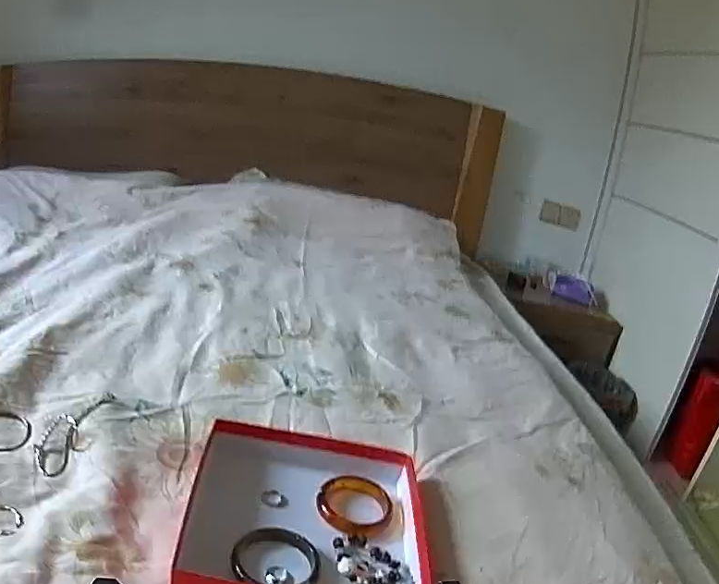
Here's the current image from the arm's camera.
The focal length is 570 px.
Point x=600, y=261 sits 2.13 meters from the camera.
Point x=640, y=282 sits 1.83 meters from the camera.
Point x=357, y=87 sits 1.90 meters from the camera.
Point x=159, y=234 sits 1.29 meters from the camera.
